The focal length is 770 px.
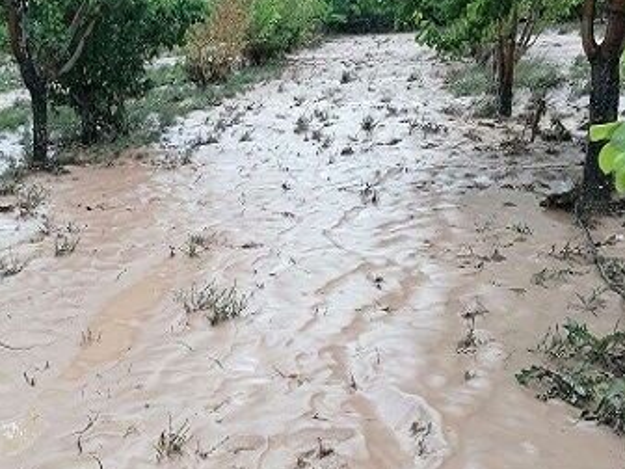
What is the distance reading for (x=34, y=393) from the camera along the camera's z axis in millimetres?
4791

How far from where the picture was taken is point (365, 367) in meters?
5.00

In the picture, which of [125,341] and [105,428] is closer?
[105,428]

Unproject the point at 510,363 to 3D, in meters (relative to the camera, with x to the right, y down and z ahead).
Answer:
(1.21, 0.80, 5.01)

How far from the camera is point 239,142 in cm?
1225

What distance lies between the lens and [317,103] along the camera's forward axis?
1540cm

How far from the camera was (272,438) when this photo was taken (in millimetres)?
4226

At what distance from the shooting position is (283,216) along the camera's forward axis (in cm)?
829

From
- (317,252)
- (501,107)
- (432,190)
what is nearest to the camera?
(317,252)

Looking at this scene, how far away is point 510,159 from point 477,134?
169 centimetres

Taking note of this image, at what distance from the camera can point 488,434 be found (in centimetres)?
425

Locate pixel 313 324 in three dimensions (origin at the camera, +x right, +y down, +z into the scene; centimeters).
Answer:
(0, 65, 564)

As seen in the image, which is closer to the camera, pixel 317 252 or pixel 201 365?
pixel 201 365

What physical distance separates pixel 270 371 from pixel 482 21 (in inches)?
240

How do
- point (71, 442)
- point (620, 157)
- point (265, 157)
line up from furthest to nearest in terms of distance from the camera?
point (265, 157) > point (71, 442) > point (620, 157)

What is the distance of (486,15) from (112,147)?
5.95 m

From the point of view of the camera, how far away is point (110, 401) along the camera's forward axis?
15.3ft

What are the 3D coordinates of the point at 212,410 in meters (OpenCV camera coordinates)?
(-0.59, 1.04, 4.52)

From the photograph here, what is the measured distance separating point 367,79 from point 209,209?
11.1 metres

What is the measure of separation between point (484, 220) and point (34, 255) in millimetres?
4436

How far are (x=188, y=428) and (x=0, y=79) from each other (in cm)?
2076

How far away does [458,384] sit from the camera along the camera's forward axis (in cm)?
478

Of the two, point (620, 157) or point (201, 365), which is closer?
point (620, 157)
